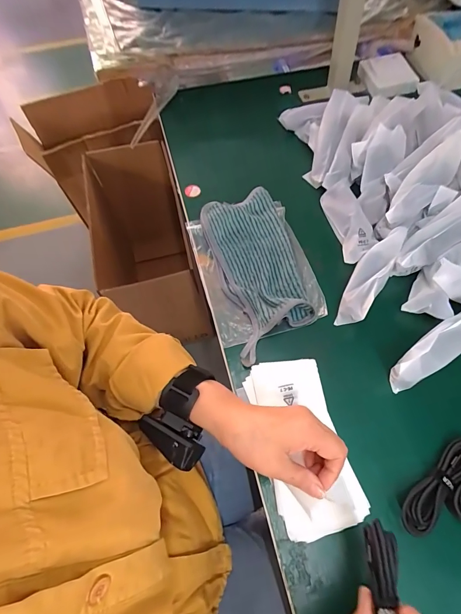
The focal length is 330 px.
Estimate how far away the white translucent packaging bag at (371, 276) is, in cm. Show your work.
Edge pixels: (401, 226), (339, 325)
True size ≈ 15.2 cm
Size in the image = √((401 - 339)² + (325 - 226)²) = 117 px
Distance from the camera = focal length × true size / size in the image = 330 × 15.2 / 117 = 42.9 cm
